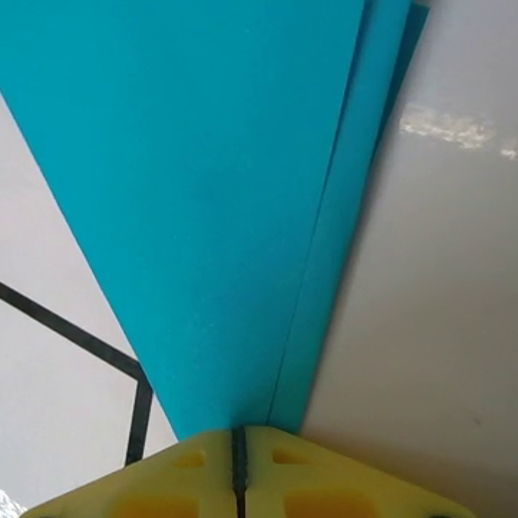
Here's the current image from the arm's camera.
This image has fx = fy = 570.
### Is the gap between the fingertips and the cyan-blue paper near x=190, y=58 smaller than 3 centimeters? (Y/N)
N.

